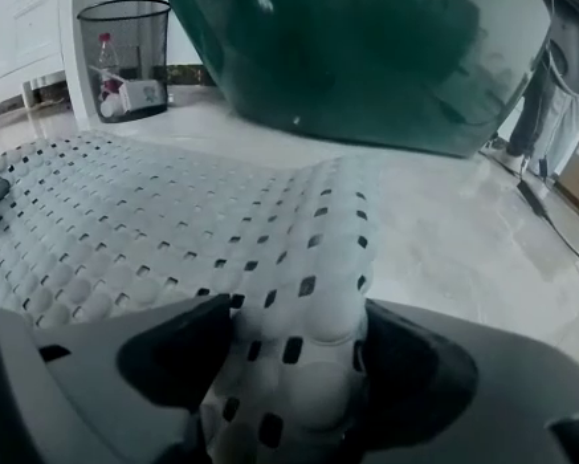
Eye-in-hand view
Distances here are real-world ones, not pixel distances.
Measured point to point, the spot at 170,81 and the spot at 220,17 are 69.2 cm apart.
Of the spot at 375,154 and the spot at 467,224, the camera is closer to the spot at 467,224.
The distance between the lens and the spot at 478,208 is 27.9 cm.
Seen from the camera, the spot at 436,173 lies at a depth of 35.5 cm.
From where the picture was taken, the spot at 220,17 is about 20.7 cm away.
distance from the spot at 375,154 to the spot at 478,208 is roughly 22.4 cm
